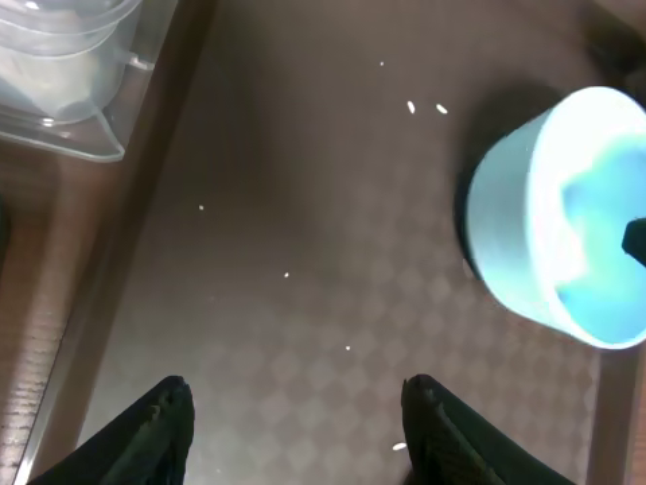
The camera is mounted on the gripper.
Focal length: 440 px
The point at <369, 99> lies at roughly 21.8 centimetres from the camera.
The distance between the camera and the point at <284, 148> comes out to 19.8 centimetres.
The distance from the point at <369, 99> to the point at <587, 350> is 19.9 centimetres.
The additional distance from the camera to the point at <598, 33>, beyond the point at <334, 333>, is 8.7 centimetres.
